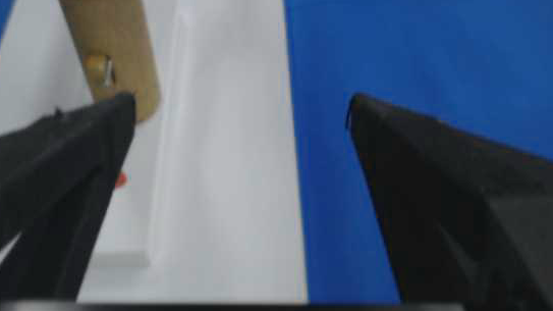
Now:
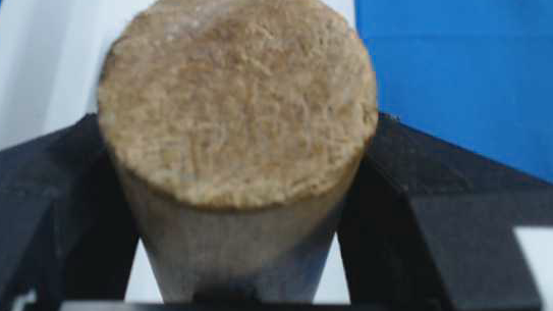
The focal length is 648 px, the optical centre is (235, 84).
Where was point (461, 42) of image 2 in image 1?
[362, 3]
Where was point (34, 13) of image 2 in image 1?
[42, 6]
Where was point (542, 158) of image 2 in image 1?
[419, 70]
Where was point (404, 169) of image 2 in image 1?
on the gripper
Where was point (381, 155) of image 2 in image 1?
on the gripper
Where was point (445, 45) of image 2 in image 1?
[350, 6]
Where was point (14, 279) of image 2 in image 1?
on the gripper
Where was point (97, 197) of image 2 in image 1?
on the gripper
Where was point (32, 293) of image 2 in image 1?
on the gripper
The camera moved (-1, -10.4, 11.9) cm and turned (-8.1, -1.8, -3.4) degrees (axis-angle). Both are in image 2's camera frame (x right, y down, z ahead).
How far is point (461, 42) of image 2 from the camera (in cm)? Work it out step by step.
In image 1: (362, 3)
Lens distortion: small
Without the rotation = (362, 3) rotated by (8.1, 1.8, 3.4) degrees = (395, -85)
Disparity in y = -85 − 42 = -127 px
Pixels from centre = -85 − 84 = -169 px
Depth = (focal length × move down − pixels from centre × move ahead) / disparity = (648 × (-10.4) − (-169) × 11.9) / (-127) = (-6739.2 − (-2011.1)) / (-127) = -4728.1 / (-127) = 37.2 cm
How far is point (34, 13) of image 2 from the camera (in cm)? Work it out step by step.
In image 1: (42, 6)
Lens distortion: small
Without the rotation = (42, 6) rotated by (8.1, 1.8, 3.4) degrees = (67, -99)
Disparity in y = -99 − 13 = -112 px
Pixels from centre = -99 − 84 = -183 px
Depth = (focal length × move down − pixels from centre × move ahead) / disparity = (648 × (-10.4) − (-183) × 11.9) / (-112) = (-6739.2 − (-2177.7)) / (-112) = -4561.5 / (-112) = 40.7 cm
